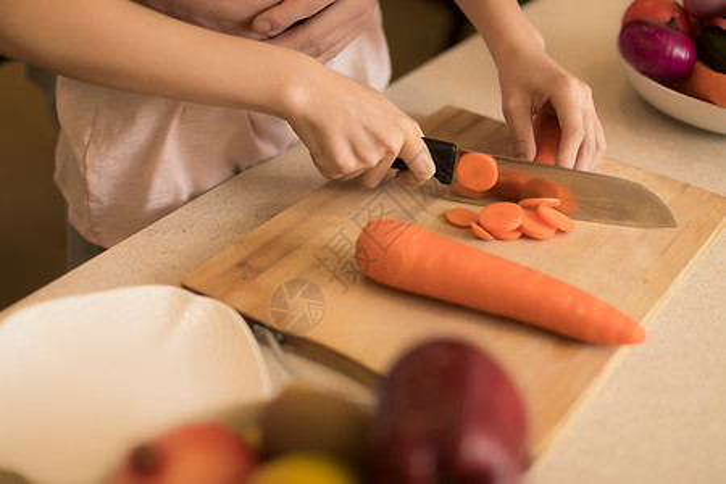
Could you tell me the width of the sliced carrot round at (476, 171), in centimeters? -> About 3.3 cm.
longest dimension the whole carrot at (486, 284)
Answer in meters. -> Approximately 0.207 m.
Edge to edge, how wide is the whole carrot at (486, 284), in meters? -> 0.039 m, roughly.
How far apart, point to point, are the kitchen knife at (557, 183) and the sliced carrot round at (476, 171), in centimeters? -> roughly 6.3 cm
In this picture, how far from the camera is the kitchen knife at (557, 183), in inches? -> Roughly 32.5 in from the viewpoint.
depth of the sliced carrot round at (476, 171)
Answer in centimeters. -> It's roughly 82.8 cm from the lens.
